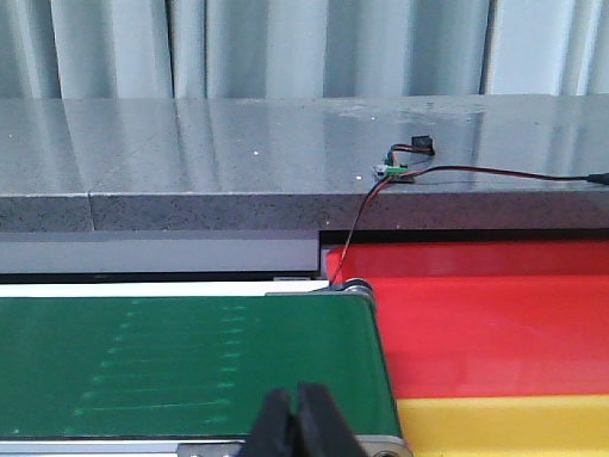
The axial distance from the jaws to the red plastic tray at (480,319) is 38 cm.
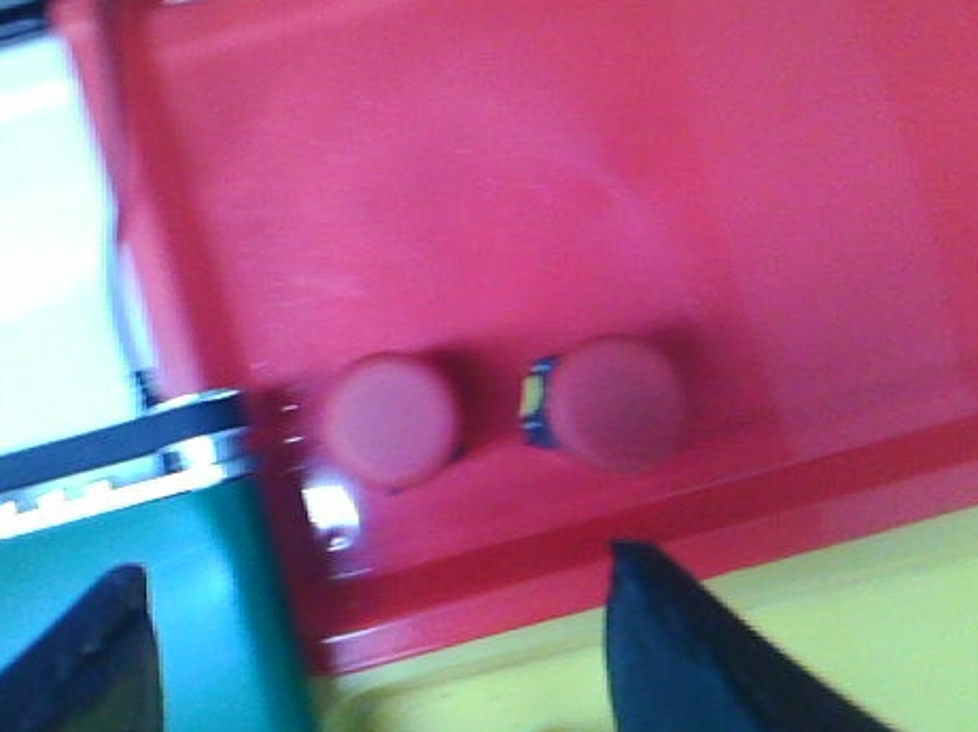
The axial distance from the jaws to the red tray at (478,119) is 28 cm.
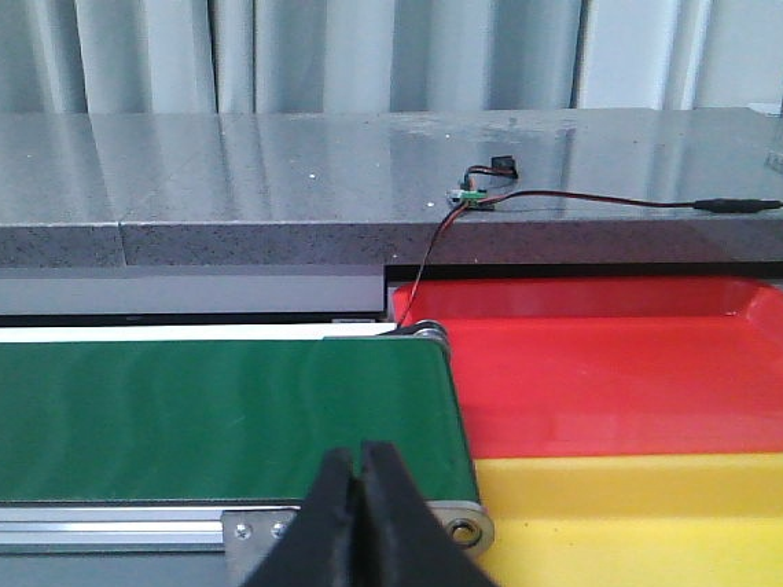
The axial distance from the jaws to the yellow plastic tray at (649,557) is 18 cm.
